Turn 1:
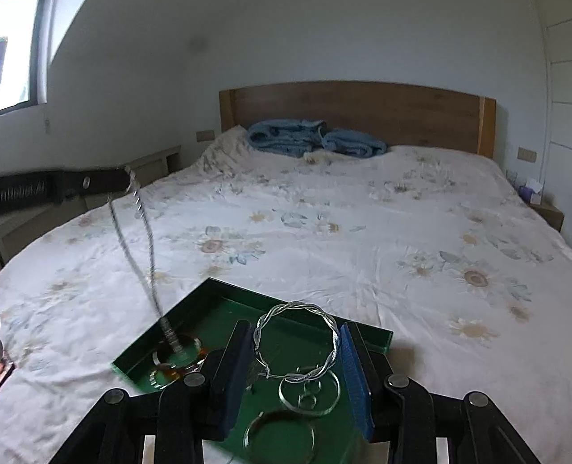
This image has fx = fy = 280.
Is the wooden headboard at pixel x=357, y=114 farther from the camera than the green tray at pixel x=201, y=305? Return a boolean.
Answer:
true
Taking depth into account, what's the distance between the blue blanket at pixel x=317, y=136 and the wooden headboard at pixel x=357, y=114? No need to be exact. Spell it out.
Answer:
fifteen inches
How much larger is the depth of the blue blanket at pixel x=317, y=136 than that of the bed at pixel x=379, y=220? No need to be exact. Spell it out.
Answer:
twenty-seven inches
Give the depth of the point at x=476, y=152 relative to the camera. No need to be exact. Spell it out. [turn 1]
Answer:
fifty-four inches
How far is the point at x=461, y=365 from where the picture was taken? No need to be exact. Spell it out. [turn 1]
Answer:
eleven inches
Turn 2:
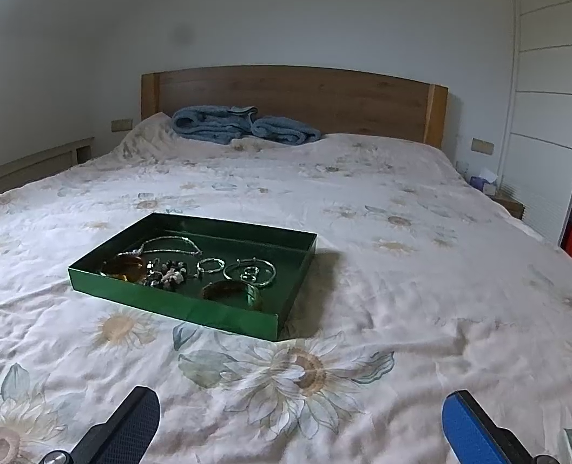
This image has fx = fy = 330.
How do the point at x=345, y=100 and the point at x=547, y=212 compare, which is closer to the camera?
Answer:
the point at x=547, y=212
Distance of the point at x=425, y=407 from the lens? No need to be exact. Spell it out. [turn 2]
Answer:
nine inches
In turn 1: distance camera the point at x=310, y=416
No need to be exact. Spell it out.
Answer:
nine inches
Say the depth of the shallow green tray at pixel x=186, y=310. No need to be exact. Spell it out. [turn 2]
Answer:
thirteen inches
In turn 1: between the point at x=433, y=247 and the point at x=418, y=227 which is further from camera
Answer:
the point at x=418, y=227
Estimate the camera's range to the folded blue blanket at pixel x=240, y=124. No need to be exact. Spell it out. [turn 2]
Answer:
sixty-three inches
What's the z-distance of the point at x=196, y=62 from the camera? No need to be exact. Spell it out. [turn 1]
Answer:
seventy inches
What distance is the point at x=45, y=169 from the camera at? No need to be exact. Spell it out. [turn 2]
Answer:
sixty-four inches
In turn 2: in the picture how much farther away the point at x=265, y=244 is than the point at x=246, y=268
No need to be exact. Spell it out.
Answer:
three inches
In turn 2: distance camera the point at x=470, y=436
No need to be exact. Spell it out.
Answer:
three inches
